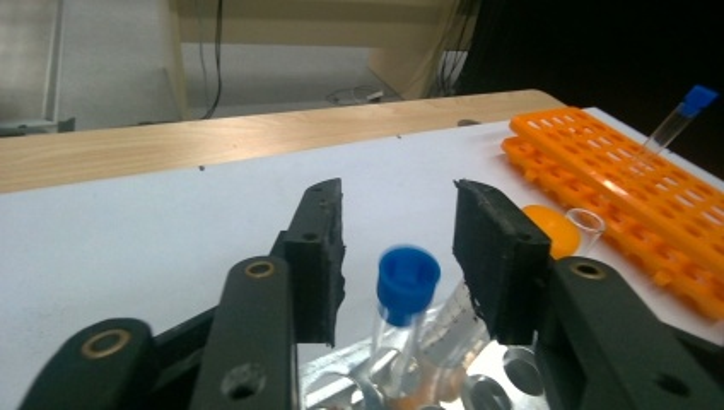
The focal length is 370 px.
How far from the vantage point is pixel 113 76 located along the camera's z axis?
1691 millimetres

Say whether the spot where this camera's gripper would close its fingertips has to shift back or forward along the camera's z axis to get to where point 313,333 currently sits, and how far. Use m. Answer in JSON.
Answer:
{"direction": "back", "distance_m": 0.029}

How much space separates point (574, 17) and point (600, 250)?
113.3 centimetres

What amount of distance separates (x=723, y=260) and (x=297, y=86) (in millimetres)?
1887

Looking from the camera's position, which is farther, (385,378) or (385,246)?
(385,246)

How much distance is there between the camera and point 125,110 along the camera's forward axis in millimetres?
1506

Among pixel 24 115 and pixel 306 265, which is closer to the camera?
pixel 306 265

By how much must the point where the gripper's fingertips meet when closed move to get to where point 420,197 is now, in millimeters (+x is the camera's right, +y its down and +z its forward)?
(42, -9, 216)

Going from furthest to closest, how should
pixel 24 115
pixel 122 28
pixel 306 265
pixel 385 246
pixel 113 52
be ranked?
pixel 122 28, pixel 113 52, pixel 24 115, pixel 385 246, pixel 306 265

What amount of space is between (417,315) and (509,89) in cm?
149.8

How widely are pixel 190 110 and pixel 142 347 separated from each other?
168.3cm

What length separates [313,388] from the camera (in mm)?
119

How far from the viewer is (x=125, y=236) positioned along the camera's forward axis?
0.233 meters

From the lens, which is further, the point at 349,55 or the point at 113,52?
the point at 349,55

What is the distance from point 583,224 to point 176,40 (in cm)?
148.5

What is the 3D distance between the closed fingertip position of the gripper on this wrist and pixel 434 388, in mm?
64

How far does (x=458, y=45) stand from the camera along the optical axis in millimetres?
1790

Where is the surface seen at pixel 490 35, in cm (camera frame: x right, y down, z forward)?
(47.6, -62.8, 136.1)

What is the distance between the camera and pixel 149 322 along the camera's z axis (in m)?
0.196

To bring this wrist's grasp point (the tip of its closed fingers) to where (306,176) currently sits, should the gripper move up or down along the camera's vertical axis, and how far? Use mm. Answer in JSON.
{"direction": "up", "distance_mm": 26}

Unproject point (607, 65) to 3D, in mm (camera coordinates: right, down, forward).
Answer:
(729, -415, 1093)

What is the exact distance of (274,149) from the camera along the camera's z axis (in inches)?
14.48

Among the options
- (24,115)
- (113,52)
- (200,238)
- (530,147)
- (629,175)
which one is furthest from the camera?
(113,52)

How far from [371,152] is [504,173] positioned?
0.142m

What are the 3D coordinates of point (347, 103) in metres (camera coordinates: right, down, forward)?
(-0.073, -0.518, 1.889)

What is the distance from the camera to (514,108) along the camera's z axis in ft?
1.875

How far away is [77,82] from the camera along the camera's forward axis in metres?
1.584
